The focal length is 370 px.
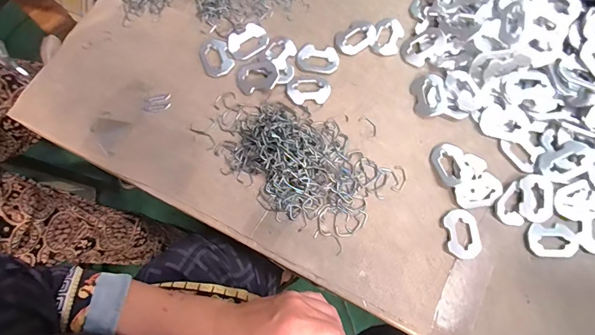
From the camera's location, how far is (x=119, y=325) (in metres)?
0.34

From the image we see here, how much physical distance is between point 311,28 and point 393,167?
0.24 meters

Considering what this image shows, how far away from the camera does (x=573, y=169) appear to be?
466 millimetres

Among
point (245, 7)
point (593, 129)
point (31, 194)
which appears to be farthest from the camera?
point (31, 194)

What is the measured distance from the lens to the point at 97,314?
339mm

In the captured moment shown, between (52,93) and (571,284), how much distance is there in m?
0.72

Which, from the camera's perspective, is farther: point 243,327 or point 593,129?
point 593,129

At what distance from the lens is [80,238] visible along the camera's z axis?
28.66 inches

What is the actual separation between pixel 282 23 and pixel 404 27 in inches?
7.16

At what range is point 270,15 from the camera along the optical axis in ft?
1.82

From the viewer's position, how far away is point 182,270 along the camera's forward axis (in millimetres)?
507

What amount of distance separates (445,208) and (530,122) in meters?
0.17

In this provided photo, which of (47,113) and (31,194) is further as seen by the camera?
(31,194)

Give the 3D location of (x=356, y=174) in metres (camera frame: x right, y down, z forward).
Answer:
(0.077, 0.010, 0.483)

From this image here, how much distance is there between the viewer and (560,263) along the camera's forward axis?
1.484ft

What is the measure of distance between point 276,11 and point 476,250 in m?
0.44

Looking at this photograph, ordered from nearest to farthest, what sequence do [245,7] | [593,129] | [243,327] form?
[243,327] → [593,129] → [245,7]

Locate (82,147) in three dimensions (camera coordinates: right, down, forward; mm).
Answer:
(-292, -27, 499)

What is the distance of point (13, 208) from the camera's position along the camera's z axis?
0.64 m

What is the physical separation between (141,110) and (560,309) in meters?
0.59

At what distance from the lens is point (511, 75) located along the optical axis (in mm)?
493

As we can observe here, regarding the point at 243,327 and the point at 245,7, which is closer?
the point at 243,327

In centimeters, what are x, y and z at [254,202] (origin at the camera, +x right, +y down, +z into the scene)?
(-5.6, 4.6, 47.5)
